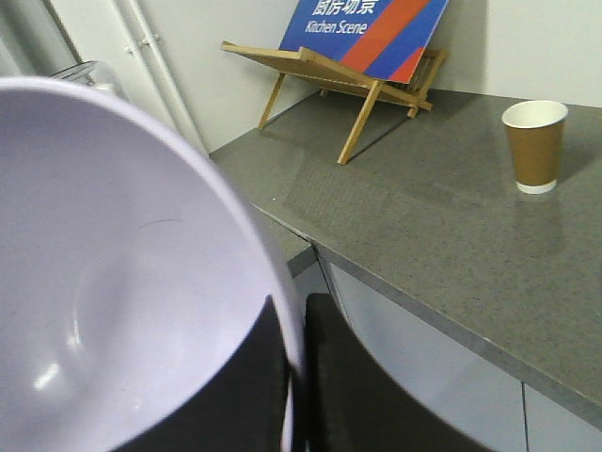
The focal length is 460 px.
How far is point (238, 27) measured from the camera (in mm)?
1293

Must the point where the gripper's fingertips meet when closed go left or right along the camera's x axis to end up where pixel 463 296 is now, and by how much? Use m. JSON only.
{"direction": "right", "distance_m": 0.222}

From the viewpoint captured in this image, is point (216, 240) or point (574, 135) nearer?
point (216, 240)

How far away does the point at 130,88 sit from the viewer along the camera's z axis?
3.918ft

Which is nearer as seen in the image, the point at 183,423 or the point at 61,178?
the point at 183,423

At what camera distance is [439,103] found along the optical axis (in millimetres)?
1163

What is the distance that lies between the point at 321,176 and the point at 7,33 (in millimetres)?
768

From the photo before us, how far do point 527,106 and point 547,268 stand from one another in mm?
274

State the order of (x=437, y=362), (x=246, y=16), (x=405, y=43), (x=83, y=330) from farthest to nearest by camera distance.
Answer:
(x=246, y=16)
(x=405, y=43)
(x=437, y=362)
(x=83, y=330)

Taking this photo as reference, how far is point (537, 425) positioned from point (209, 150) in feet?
3.499

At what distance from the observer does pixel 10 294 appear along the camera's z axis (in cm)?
16.7

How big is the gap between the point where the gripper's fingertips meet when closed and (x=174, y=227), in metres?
0.064

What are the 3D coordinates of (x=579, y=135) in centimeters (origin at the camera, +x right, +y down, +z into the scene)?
(51.5, -14.2, 86.5)

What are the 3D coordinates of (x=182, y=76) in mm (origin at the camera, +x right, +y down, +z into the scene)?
(-323, -364, 1254)

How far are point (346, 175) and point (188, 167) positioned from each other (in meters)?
0.886

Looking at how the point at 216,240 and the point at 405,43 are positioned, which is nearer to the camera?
the point at 216,240

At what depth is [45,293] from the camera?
17.2 centimetres

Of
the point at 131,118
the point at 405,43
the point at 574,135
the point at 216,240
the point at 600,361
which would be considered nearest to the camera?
the point at 131,118

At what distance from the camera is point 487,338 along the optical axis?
573 mm

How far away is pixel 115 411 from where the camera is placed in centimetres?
16.6

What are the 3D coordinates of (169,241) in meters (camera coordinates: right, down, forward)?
(-0.047, 0.011, 0.164)

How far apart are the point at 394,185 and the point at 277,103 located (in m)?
0.654

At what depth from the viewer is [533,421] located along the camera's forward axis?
0.598m

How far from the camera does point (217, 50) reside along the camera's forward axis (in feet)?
4.212

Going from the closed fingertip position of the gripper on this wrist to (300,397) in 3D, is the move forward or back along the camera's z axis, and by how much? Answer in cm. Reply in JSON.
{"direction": "back", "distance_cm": 2.5}

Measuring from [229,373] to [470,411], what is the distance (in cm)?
75.5

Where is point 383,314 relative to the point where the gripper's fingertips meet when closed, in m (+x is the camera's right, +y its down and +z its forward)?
(0.139, 0.145, 0.671)
